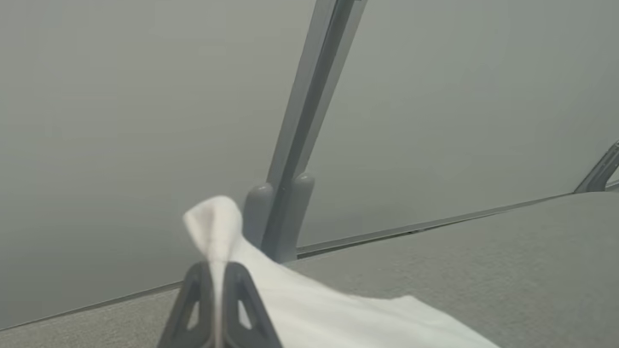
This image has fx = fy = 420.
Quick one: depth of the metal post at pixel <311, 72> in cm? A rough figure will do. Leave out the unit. 53
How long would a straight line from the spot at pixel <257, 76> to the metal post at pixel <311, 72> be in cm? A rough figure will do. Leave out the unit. 8
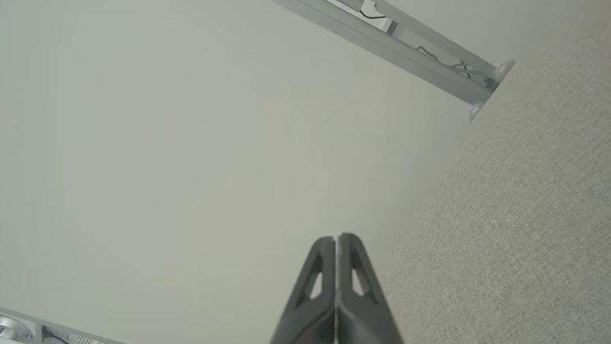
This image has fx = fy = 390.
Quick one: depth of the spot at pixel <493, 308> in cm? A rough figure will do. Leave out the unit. 24
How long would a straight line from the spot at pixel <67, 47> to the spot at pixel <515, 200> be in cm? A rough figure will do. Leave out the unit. 75
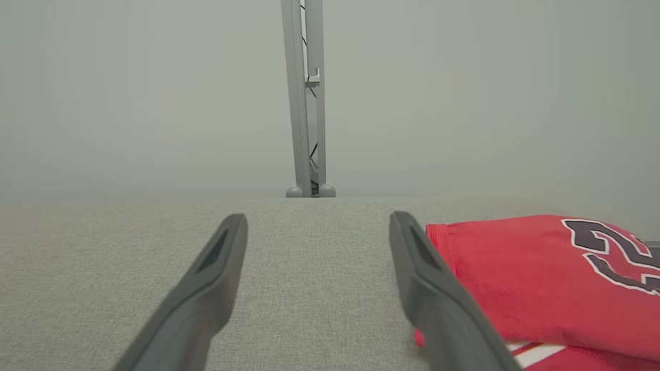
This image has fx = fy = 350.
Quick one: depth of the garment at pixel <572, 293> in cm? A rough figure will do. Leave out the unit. 25
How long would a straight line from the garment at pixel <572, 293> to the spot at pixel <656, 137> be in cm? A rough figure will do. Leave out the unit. 75
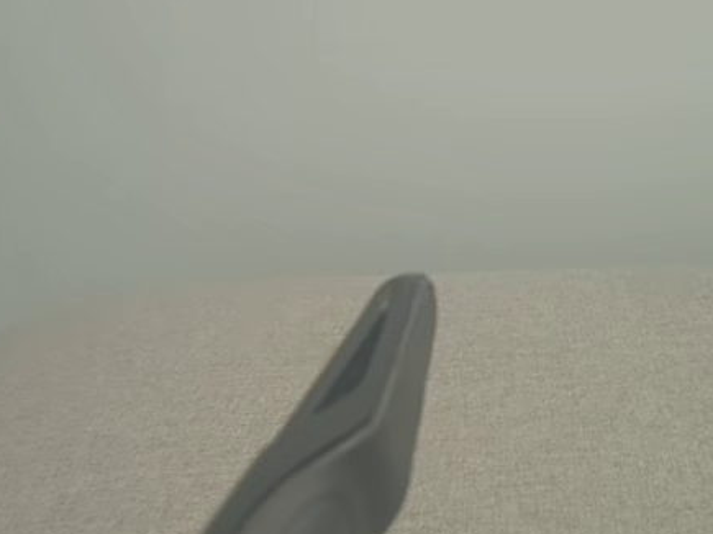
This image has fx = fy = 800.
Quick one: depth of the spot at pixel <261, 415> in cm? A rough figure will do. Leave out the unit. 41
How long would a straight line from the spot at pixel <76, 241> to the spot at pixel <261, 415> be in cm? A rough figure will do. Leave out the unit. 52
